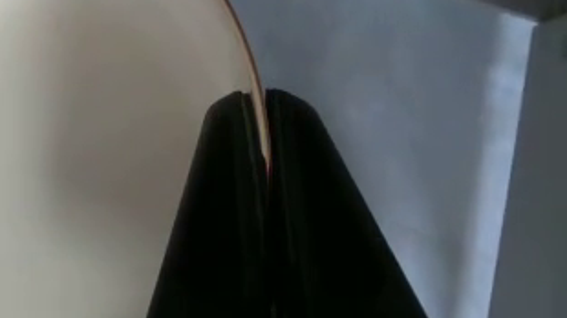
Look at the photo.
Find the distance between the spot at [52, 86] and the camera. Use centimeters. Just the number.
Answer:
15.4
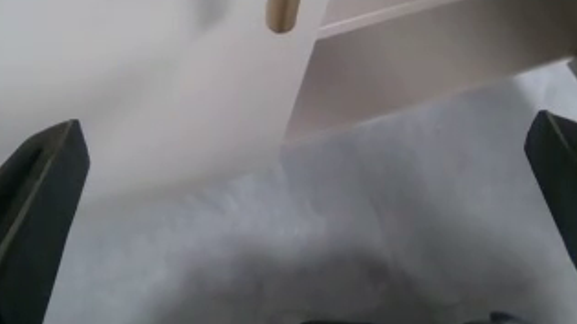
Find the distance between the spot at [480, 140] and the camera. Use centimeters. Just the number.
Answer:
76.6
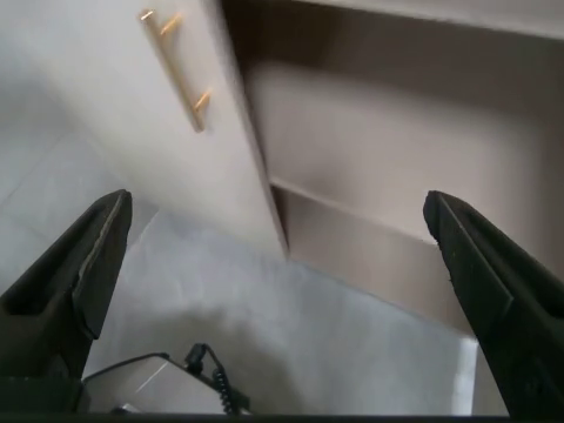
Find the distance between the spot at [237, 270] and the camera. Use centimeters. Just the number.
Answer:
92.5
